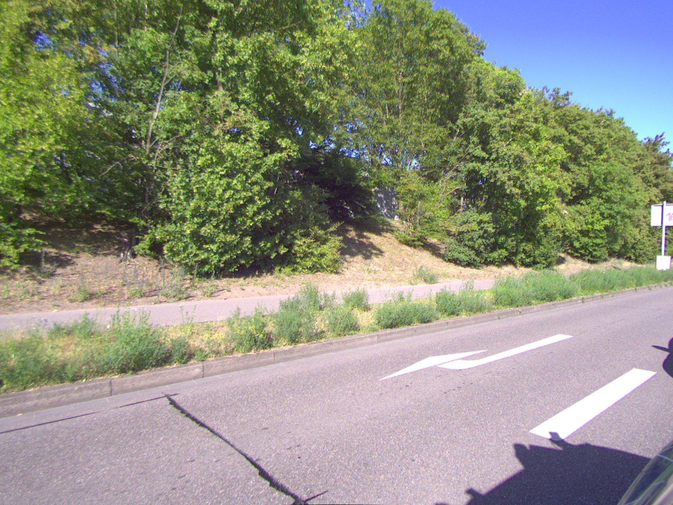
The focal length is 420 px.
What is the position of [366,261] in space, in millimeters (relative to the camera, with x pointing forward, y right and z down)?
(15274, 1086, 296)

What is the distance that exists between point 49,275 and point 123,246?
1.79 metres

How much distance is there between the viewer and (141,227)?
10.6 meters

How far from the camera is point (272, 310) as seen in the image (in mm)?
7565

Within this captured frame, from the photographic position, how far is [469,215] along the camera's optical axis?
1785 cm

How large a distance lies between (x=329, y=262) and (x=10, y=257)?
8.08 m

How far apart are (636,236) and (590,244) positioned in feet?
23.5

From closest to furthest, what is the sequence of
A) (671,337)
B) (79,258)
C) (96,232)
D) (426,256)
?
(671,337) → (79,258) → (96,232) → (426,256)

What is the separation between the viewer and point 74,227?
35.6 feet

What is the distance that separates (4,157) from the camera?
777 cm

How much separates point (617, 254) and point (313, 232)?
3271 centimetres

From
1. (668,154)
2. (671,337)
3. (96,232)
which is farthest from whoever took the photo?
(668,154)

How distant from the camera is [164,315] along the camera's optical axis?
736 cm

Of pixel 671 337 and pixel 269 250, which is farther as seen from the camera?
pixel 269 250

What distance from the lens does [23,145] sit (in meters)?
7.69

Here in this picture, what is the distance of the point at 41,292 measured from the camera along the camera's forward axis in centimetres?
803

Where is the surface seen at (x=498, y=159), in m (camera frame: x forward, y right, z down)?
(16.62, 6.46, -3.58)

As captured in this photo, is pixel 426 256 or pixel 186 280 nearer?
pixel 186 280

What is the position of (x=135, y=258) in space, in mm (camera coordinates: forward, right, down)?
(10371, -4998, 140)

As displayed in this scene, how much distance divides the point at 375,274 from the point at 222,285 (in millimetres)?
5599

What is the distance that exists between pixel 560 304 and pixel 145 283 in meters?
10.7

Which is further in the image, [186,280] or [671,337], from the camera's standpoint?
[186,280]

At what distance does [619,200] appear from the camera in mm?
27109
